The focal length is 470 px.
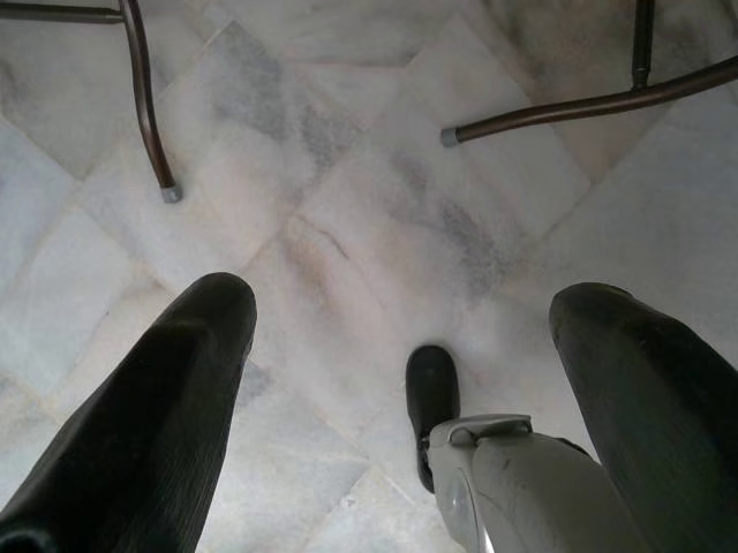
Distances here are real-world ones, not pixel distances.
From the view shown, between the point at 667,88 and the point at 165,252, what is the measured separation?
0.632m

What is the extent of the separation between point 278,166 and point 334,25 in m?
0.218

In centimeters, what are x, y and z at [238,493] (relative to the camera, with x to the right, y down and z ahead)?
(-18.3, 29.5, 63.8)

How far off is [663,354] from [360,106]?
0.644 metres

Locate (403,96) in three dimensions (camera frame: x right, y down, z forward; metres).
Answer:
(0.043, -0.254, 0.659)

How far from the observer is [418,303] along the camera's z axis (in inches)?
25.20

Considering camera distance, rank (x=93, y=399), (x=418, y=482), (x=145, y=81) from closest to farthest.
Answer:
1. (x=93, y=399)
2. (x=145, y=81)
3. (x=418, y=482)

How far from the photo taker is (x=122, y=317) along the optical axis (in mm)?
659

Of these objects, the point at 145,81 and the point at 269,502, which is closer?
the point at 145,81

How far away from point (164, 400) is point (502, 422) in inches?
13.10

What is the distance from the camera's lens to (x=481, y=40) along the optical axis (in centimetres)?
66.0

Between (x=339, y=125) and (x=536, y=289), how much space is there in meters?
0.354

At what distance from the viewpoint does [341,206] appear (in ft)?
2.143

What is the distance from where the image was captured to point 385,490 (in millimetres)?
627

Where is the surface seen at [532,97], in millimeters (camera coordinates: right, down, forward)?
(222, -250, 651)

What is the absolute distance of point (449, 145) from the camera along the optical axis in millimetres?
648

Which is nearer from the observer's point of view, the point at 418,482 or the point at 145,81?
the point at 145,81

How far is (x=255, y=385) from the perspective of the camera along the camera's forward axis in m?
0.644

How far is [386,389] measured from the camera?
634 mm

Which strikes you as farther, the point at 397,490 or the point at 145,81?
the point at 397,490

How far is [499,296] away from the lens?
2.085ft

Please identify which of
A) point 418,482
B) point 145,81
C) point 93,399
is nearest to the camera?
point 93,399

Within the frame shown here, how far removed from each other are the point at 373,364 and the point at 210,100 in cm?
43.9
